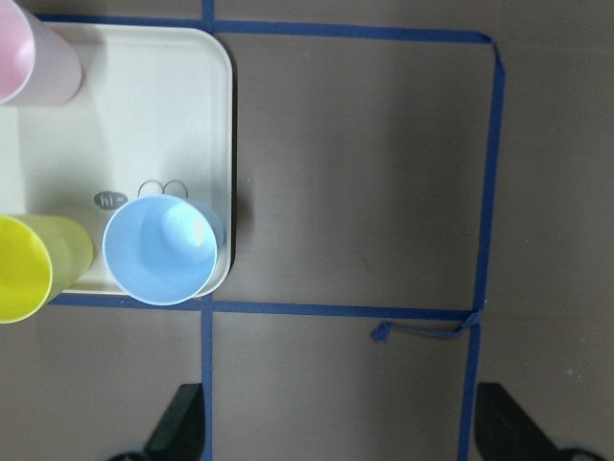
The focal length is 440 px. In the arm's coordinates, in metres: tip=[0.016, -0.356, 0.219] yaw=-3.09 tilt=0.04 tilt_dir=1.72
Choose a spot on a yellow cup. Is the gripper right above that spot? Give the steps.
Yellow cup: at (45, 250)
Where the gripper would land: (322, 260)
Offset right in the picture ≈ -0.191 m
Offset up in the picture ≈ 0.027 m
Picture right, in the arm's axes = (cos(yaw), sin(yaw)) = (cos(-3.09), sin(-3.09)) = (-0.999, -0.052)
Picture up, in the arm's axes = (-sin(yaw), cos(yaw)) = (0.052, -0.999)
Move = offset right × picture right + offset up × picture up = -0.191 × (-0.999, -0.052) + 0.027 × (0.052, -0.999) = (0.192, -0.017) m
New position = tip + move = (0.016, -0.356) + (0.192, -0.017) = (0.208, -0.373) m
Length of the move = √(0.192² + (-0.017)²) = 0.193 m
Lined up (within 0.02 m)? 0.193 ≥ 0.02, so no
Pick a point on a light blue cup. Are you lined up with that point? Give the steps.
Light blue cup: at (163, 240)
Where the gripper would land: (322, 260)
Offset right in the picture ≈ -0.133 m
Offset up in the picture ≈ 0.021 m
Picture right, in the arm's axes = (cos(yaw), sin(yaw)) = (cos(-3.09), sin(-3.09)) = (-0.999, -0.052)
Picture up, in the arm's axes = (-sin(yaw), cos(yaw)) = (0.052, -0.999)
Move = offset right × picture right + offset up × picture up = -0.133 × (-0.999, -0.052) + 0.021 × (0.052, -0.999) = (0.134, -0.014) m
New position = tip + move = (0.016, -0.356) + (0.134, -0.014) = (0.150, -0.370) m
Length of the move = √(0.134² + (-0.014)²) = 0.135 m
Lined up (within 0.02 m)? 0.135 ≥ 0.02, so no
